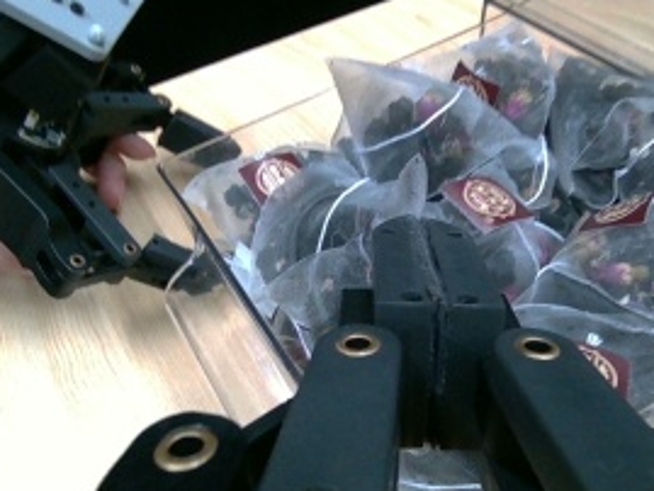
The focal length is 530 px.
the camera and the tea bags at 492,183 more than 10 inches apart?
Options: No | Yes
No

Measure how far the tea bags at 492,183 and the spot at pixel 407,49 are from each other.
Options: 5.7 inches | 3.1 inches | 10.4 inches
10.4 inches

Taking the spot at pixel 635,341 as the closer one, how much farther is the spot at pixel 18,132?
Options: 3.4 inches | 7.2 inches | 1.6 inches | 15.2 inches
3.4 inches

Please determine how far apart the spot at pixel 635,341 and the spot at pixel 348,377 are.
Options: 3.7 inches | 5.4 inches
3.7 inches

Let me know whether the spot at pixel 582,139 is farther from the camera than 5.1 inches.
Options: Yes | No
Yes

Please tell me the depth of the spot at pixel 504,8 as seen from the camera.
Options: 4.5 inches | 7.7 inches
7.7 inches

How far off is the spot at pixel 348,377 from whoever took this picture?
Options: 2.6 inches | 4.2 inches
2.6 inches

